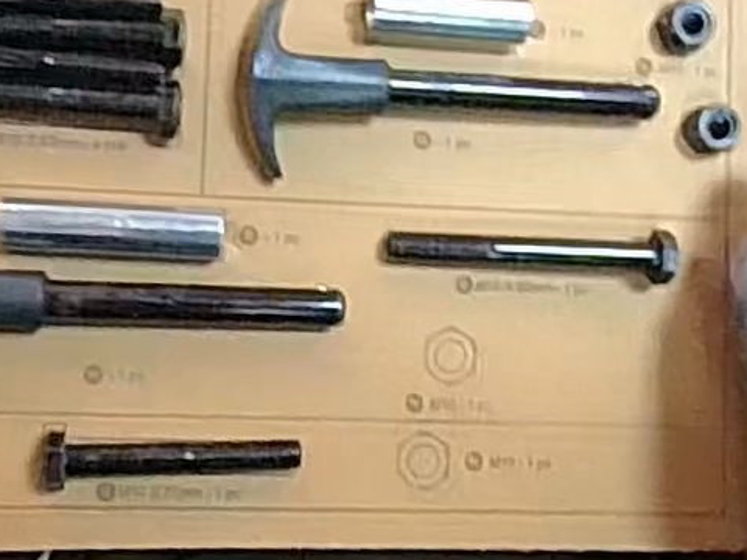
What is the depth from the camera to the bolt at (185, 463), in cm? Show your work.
Edge pixels: (37, 462), (302, 462)
Real size across the view ≈ 7.9 cm
Size in pixels = 302 − 37 = 265 px
Focal length ≈ 1020 px
Distance = focal length × real size / size in pixels = 1020 × 7.9 / 265 = 30.4 cm
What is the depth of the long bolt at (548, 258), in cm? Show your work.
Edge pixels: (383, 258), (678, 258)
Real size across the view ≈ 9.3 cm
Size in pixels = 678 − 383 = 295 px
Distance = focal length × real size / size in pixels = 1020 × 9.3 / 295 = 32.2 cm
